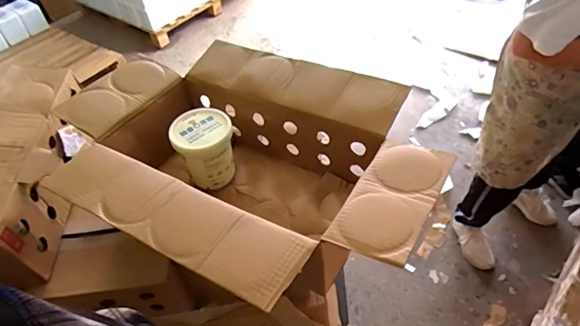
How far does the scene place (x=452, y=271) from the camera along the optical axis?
154.5cm

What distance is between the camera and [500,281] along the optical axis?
150.4 centimetres

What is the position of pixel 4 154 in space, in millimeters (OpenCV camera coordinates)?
(-516, -15, 800)

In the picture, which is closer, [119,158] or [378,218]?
[378,218]

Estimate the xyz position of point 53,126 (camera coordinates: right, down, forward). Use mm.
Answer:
(-480, -73, 898)

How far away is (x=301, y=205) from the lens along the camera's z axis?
0.836 metres

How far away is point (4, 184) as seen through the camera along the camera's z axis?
756 millimetres

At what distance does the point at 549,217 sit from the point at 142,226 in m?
1.534

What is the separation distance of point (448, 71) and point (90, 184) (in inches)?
80.27

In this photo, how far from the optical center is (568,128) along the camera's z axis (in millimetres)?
1145

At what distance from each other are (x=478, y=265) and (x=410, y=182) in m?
1.061

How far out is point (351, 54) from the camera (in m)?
2.555

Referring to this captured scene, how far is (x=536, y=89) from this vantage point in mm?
1064

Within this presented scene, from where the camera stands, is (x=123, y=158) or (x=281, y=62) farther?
(x=281, y=62)

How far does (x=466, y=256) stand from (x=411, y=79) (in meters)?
1.153

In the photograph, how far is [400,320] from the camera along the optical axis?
1.443m

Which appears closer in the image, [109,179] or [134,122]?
[109,179]

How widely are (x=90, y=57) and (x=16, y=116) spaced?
1923 millimetres

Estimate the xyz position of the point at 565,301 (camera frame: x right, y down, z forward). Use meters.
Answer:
(0.509, 0.256, 0.779)

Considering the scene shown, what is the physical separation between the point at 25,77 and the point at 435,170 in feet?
2.894

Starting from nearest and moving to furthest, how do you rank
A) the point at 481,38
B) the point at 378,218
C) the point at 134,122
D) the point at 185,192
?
the point at 378,218
the point at 185,192
the point at 134,122
the point at 481,38

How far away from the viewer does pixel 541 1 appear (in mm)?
832

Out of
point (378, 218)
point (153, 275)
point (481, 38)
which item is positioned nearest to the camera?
point (378, 218)
